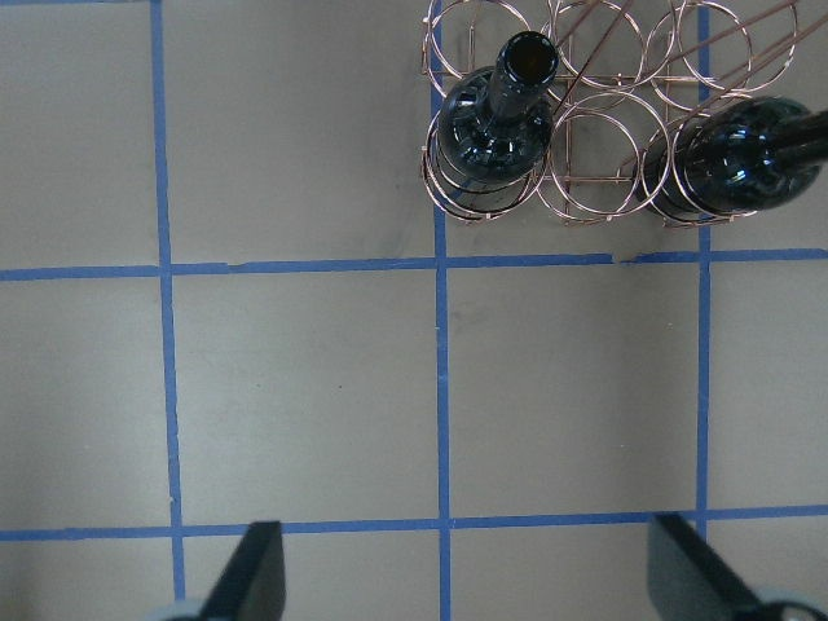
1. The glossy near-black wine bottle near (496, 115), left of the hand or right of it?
Right!
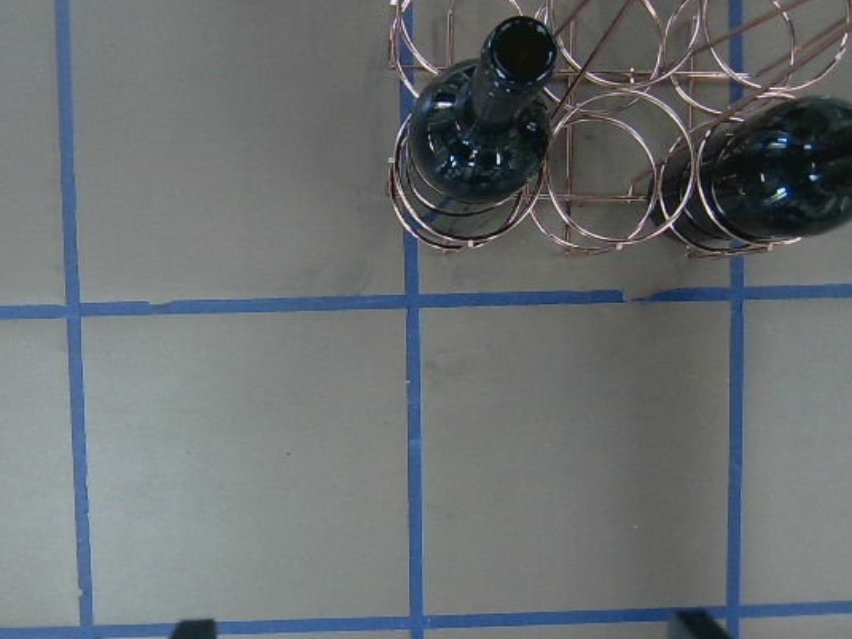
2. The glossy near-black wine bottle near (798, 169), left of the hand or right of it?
Right!
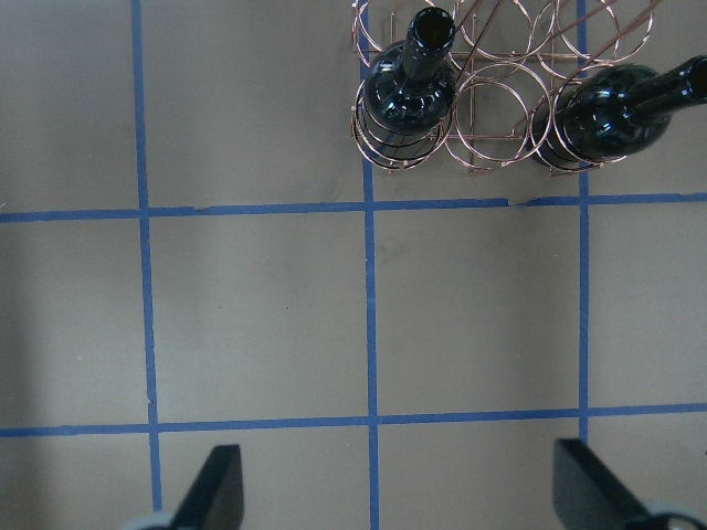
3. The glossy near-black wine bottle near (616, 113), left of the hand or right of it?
Right!
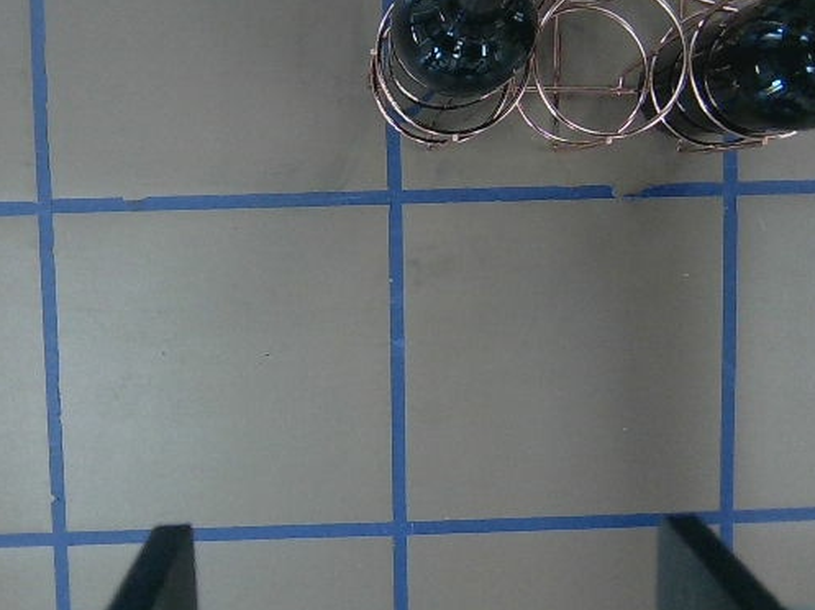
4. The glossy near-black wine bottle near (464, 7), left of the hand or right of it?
Right!
